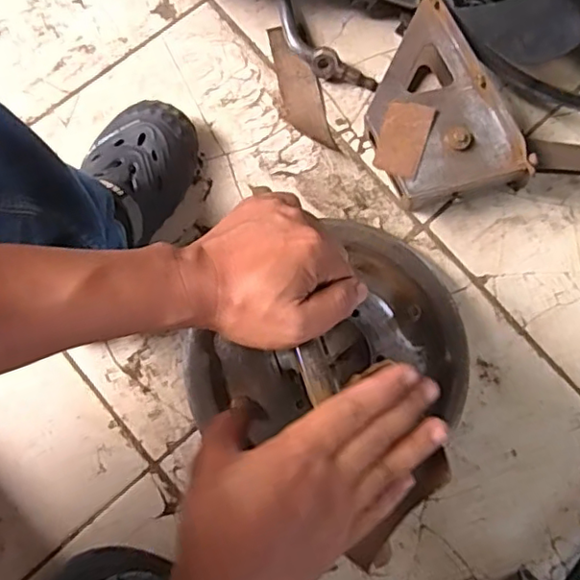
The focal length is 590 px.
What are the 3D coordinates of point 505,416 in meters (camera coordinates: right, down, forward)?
(0.242, 0.139, 0.669)

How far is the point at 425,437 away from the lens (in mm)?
355

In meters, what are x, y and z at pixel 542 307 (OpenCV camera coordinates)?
(0.292, 0.019, 0.683)

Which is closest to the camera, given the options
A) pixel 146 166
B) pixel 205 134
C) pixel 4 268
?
pixel 4 268

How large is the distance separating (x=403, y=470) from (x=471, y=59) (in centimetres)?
48.0

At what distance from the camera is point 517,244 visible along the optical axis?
2.277ft

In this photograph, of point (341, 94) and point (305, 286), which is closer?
point (305, 286)

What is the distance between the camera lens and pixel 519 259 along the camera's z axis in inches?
27.22

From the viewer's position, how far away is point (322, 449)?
1.063 feet

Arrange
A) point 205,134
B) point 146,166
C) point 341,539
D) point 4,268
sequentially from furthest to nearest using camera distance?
1. point 205,134
2. point 146,166
3. point 341,539
4. point 4,268

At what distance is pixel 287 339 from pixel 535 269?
1.500ft

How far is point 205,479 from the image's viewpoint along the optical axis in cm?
31.8

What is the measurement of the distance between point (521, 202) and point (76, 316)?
0.564 meters

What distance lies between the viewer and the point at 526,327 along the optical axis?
681mm

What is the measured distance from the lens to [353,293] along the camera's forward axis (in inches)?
14.27

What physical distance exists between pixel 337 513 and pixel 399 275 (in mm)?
368

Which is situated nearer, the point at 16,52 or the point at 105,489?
the point at 105,489

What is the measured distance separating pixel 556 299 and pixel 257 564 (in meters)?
0.520

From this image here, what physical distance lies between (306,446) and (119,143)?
17.71 inches

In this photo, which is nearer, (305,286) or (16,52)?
(305,286)

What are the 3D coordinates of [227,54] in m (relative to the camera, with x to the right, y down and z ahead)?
(-0.078, -0.295, 0.724)

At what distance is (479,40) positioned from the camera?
0.636m

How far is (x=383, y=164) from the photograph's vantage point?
648 millimetres
